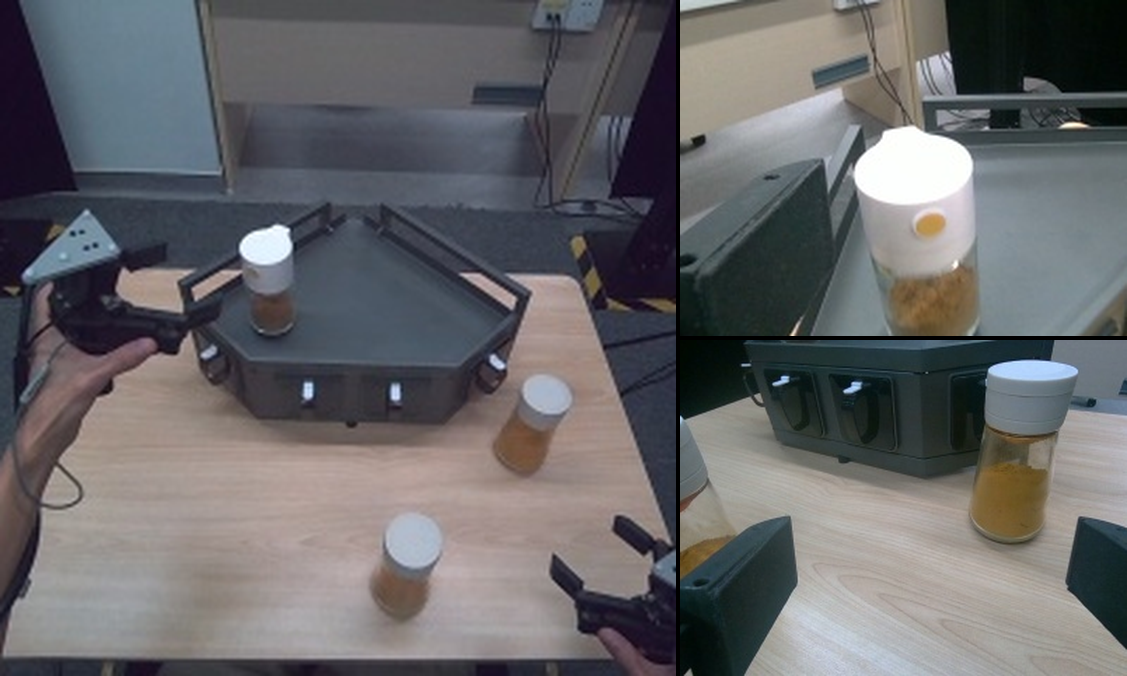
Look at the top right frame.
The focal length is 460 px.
The straight-line distance between the surface at column 1117, row 290 and the surface at column 953, row 318 is 4.4 inches.
When the brown-spice jar at column 917, row 248 and the surface at column 1117, row 290 are compared by camera distance, the farther is the surface at column 1117, row 290.
The surface at column 847, row 292 is farther from the camera than the surface at column 953, row 318 by 3.0 inches.
The image puts the desk at column 704, row 30 at a depth of 53.7 inches.
